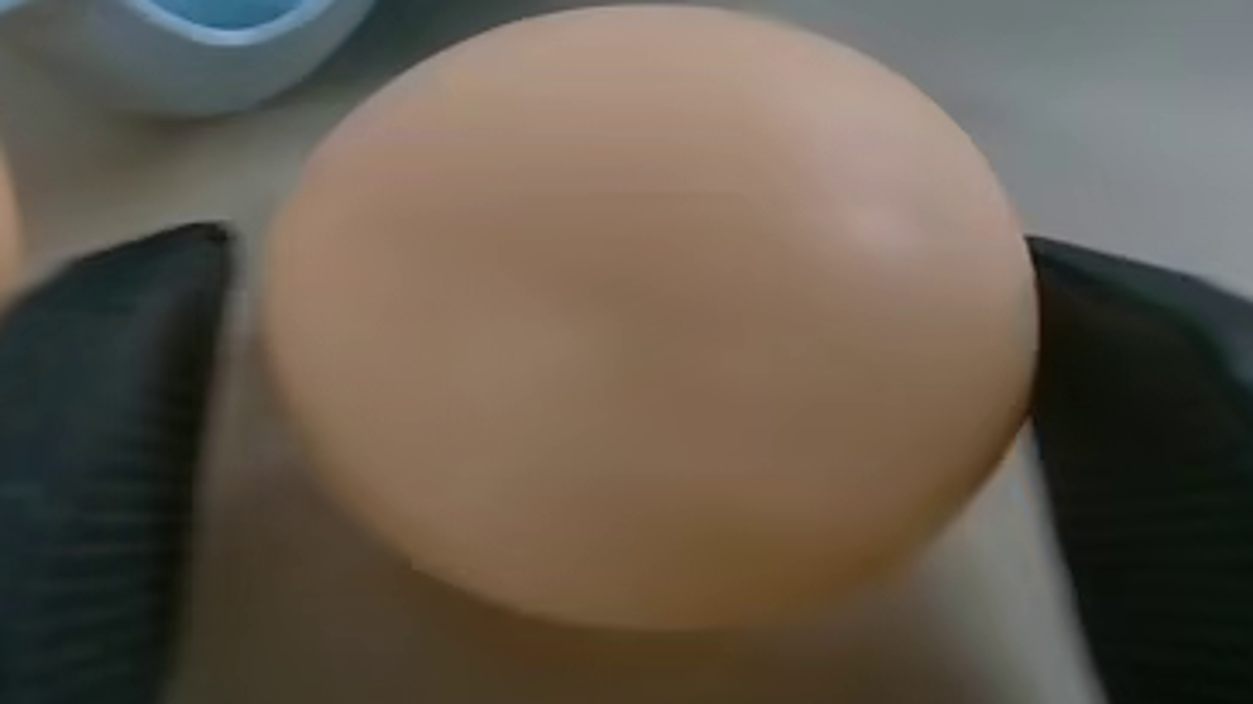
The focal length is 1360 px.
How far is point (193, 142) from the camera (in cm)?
13.2
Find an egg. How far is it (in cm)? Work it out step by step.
Location: (647, 297)
Endpoints: (262, 319), (1035, 319)
Span in pixels = 1035 − 262 = 773 px
Physical span ≈ 5.0 cm
Distance = focal length × physical span ÷ span in pixels = 1360 × 5.0 ÷ 773 = 8.8 cm
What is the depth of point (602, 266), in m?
0.081
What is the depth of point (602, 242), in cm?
8.1
